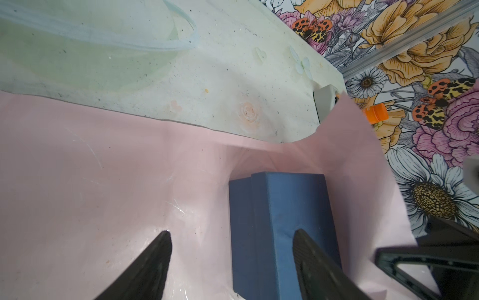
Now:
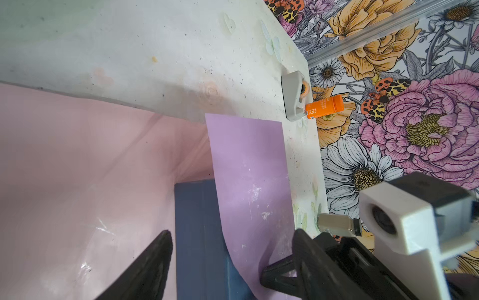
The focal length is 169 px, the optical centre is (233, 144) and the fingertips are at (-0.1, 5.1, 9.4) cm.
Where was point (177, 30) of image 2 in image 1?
[221, 67]
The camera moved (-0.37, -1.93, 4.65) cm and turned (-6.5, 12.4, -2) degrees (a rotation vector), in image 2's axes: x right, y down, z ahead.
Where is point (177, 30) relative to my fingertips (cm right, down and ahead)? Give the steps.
In image 1: (221, 67)
Lens distortion: small
Corrected for the turn = (221, 67) rotated by (6.5, -12.4, 2) degrees = (184, 38)
Parallax in y = 38 - 30 = 8 px, too small to triangulate
Depth by eye ≈ 22.3 cm
Right of the camera ≈ -7.5 cm
Down from the camera ≈ -14.1 cm
Offset = (right, down, depth) - fingertips = (-7.5, -14.1, 22.3) - (-0.1, 5.1, 9.4) = (-7.4, -19.2, 12.9) cm
Would closing now pinch that exact spot? no
